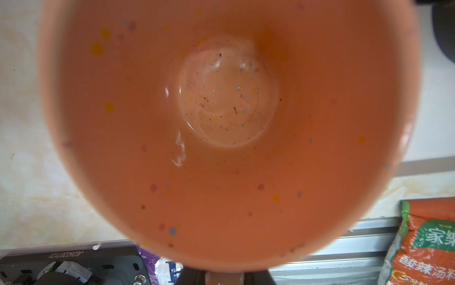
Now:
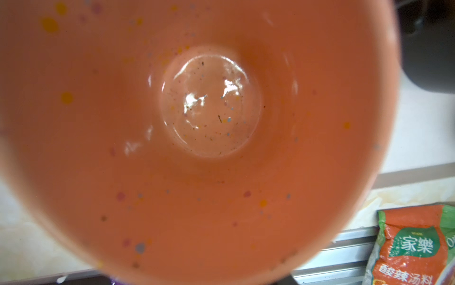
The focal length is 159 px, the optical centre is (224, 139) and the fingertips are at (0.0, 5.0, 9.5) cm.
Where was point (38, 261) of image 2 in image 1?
[78, 230]
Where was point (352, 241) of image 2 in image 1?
[371, 231]
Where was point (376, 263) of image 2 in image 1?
[397, 254]
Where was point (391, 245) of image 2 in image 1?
[414, 236]
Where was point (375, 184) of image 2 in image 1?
[399, 173]
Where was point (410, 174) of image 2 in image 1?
[441, 162]
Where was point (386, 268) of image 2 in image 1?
[407, 260]
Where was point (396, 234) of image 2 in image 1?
[421, 225]
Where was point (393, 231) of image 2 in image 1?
[418, 222]
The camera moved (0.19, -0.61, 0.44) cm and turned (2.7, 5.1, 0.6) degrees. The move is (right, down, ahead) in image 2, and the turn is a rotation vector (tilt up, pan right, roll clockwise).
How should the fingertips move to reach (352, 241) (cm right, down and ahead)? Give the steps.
Same point in image 1: (371, 231)
Lens distortion: small
Corrected for the turn = (371, 231) rotated by (-2.7, -5.1, -0.6) degrees = (351, 233)
Shift in y = 233 - 241 = -8 px, too small to triangulate
Depth by eye ~ 16.6 cm
Right of the camera ~ 13.4 cm
Down from the camera ~ 9.9 cm
From the fingertips = (right, down, depth) - fingertips = (13.4, 9.9, 16.6) - (0.0, 5.0, 9.5) = (13.4, 4.9, 7.1) cm
Would closing now pinch that exact spot? no
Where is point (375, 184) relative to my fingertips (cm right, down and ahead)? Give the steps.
Same point in image 1: (399, 173)
Lens distortion: small
Corrected for the turn = (399, 173) rotated by (-2.7, -5.1, -0.6) degrees = (372, 176)
Shift in y = 176 - 184 = -8 px, too small to triangulate
Depth by eye ~ 13.8 cm
Right of the camera ~ 13.1 cm
Down from the camera ~ 3.6 cm
From the fingertips = (right, down, depth) - fingertips = (13.1, 3.6, 13.8) - (0.0, 5.0, 9.5) = (13.1, -1.4, 4.3) cm
Would closing now pinch that exact spot? no
